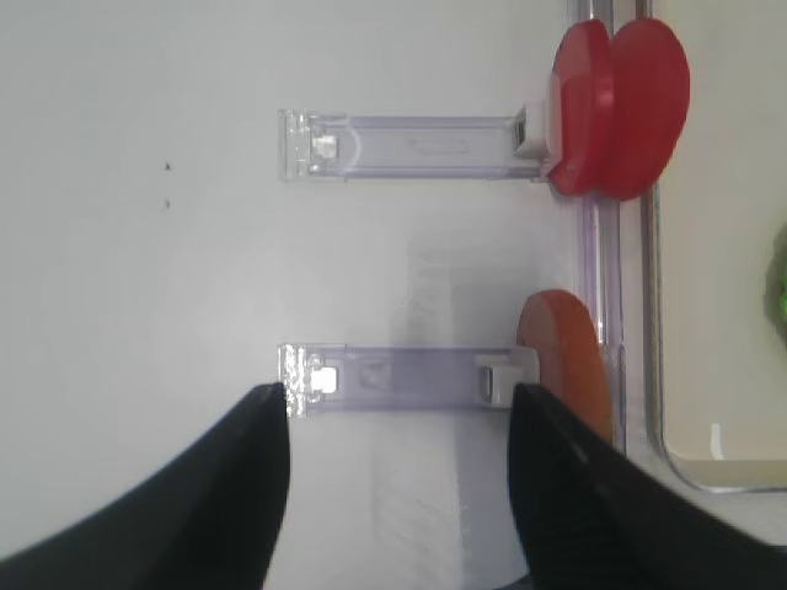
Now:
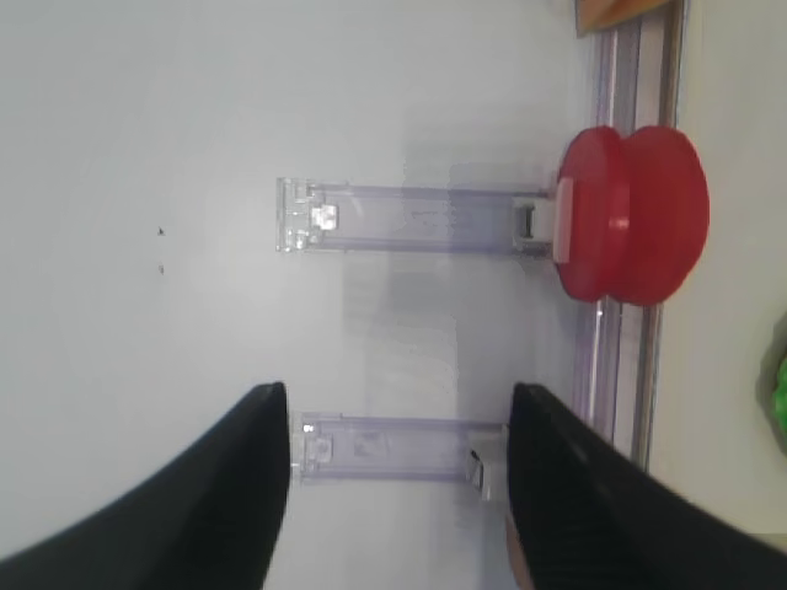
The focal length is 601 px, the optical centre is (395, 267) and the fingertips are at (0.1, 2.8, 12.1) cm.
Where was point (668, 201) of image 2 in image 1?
[650, 77]
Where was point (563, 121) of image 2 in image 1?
[547, 42]
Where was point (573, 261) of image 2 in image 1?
[566, 158]
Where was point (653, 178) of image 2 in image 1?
[636, 64]
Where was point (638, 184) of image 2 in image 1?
[622, 69]
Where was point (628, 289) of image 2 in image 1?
[620, 175]
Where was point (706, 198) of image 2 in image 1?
[687, 69]
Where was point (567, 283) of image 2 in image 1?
[561, 184]
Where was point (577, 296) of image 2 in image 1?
[570, 193]
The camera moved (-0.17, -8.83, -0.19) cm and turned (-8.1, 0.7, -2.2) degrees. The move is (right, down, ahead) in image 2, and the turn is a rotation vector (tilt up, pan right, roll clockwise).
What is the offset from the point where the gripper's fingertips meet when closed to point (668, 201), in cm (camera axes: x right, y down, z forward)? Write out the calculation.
In image 1: (650, 77)
Lens distortion: small
Corrected for the turn = (650, 77) rotated by (8.1, -0.7, 2.2) degrees = (665, -10)
Disparity in y = -10 - 201 = -211 px
Pixels from centre = -10 - 267 = -277 px
Depth = (focal length · move down - pixels from centre · move ahead) / disparity = (601 · (-8.83) - (-277) · (-0.19)) / (-211) = (-5306.83 - 52.63) / (-211) = -5359.46 / (-211) = 25.4 cm
Right of the camera = (x - centre x) · depth / focal length = (668 - 395) · 25.4 / 601 = 11.5 cm
Down from the camera = (y - centre y) · depth / focal length = (201 - 267) · 25.4 / 601 = -2.8 cm
Offset = (right, down, depth) - fingertips = (11.5, -2.8, 25.4) - (0.1, 2.8, 12.1) = (11.4, -5.6, 13.3) cm
Would closing now pinch that exact spot? no
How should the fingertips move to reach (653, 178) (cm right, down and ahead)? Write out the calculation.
In image 1: (636, 64)
Lens distortion: small
Corrected for the turn = (636, 64) rotated by (8.1, -0.7, 2.2) degrees = (651, -25)
Disparity in y = -25 - 178 = -203 px
Pixels from centre = -25 - 267 = -292 px
Depth = (focal length · move down - pixels from centre · move ahead) / disparity = (601 · (-8.83) - (-292) · (-0.19)) / (-203) = (-5306.83 - 55.48) / (-203) = -5362.31 / (-203) = 26.4 cm
Right of the camera = (x - centre x) · depth / focal length = (653 - 395) · 26.4 / 601 = 11.3 cm
Down from the camera = (y - centre y) · depth / focal length = (178 - 267) · 26.4 / 601 = -3.9 cm
Offset = (right, down, depth) - fingertips = (11.3, -3.9, 26.4) - (0.1, 2.8, 12.1) = (11.2, -6.7, 14.3) cm
Would closing now pinch that exact spot? no
